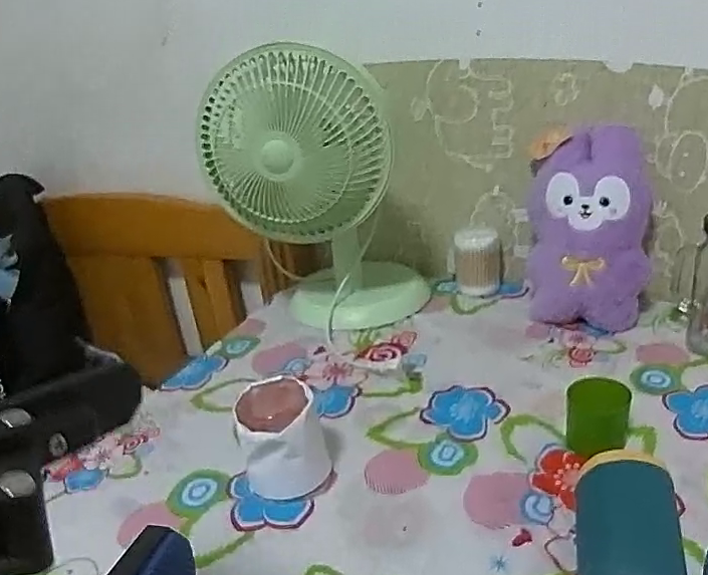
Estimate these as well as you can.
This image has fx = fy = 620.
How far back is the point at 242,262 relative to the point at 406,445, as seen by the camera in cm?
45.6 cm

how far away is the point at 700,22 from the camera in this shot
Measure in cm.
54.1 cm

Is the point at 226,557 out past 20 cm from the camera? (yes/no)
yes

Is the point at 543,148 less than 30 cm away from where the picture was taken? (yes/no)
no

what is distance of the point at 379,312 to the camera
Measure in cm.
70.3 cm

